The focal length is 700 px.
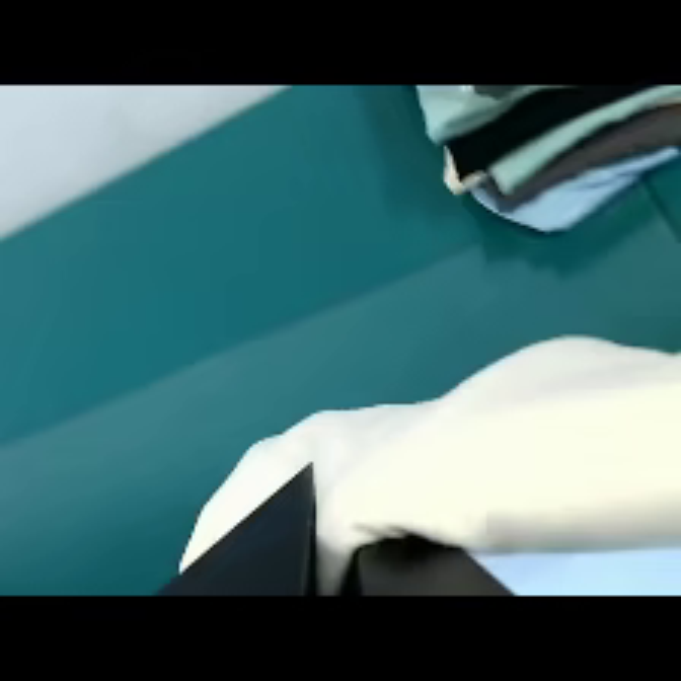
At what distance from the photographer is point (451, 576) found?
0.365ft

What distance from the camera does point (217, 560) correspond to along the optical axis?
0.115 meters

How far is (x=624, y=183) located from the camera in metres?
0.545

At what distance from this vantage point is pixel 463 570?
113 mm

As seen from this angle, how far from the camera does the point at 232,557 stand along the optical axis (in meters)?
0.116
